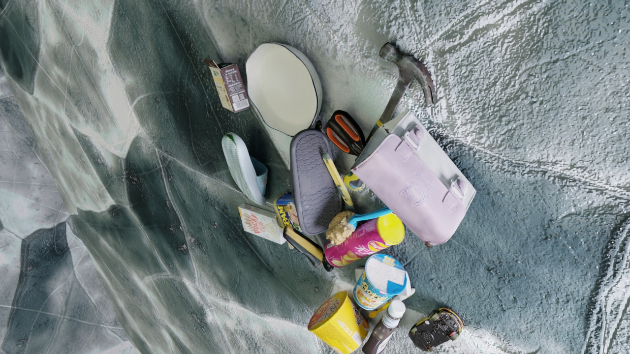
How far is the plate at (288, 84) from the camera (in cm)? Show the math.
Edges: (286, 44), (286, 135)
True span parallel to the image plane ≈ 19.5 cm
Span in the image = 135 - 44 = 91 px
Focal length ≈ 450 px
Depth = focal length · true span / span in the image = 450 · 19.5 / 91 = 96.4 cm
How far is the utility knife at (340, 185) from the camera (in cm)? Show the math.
Edges: (325, 152), (352, 211)
True span parallel to the image plane ≈ 14.2 cm
Span in the image = √((352 - 325)² + (211 - 152)²) = 65 px
Depth = focal length · true span / span in the image = 450 · 14.2 / 65 = 98.3 cm
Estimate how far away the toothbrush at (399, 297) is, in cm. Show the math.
Edges: (368, 315), (414, 288)
True span parallel to the image plane ≈ 13.0 cm
Span in the image = √((414 - 368)² + (315 - 288)²) = 53 px
Depth = focal length · true span / span in the image = 450 · 13.0 / 53 = 110.4 cm
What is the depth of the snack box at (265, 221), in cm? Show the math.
Edges: (238, 206), (285, 242)
True span parallel to the image plane ≈ 16.8 cm
Span in the image = √((285 - 238)² + (242 - 206)²) = 59 px
Depth = focal length · true span / span in the image = 450 · 16.8 / 59 = 128.1 cm
